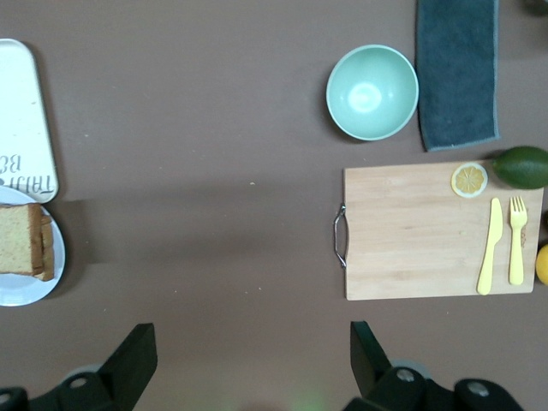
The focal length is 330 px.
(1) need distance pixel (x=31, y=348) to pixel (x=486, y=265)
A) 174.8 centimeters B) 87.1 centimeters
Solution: B) 87.1 centimeters
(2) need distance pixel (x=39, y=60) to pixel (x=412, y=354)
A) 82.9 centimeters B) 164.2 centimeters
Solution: A) 82.9 centimeters
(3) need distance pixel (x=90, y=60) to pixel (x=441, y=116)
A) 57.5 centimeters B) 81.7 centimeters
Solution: A) 57.5 centimeters
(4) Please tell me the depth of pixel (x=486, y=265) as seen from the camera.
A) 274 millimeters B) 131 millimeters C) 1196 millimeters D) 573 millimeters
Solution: D) 573 millimeters
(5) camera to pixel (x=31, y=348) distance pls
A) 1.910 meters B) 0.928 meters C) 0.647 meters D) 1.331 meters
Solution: C) 0.647 meters
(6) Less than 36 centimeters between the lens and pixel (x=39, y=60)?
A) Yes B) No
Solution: B) No
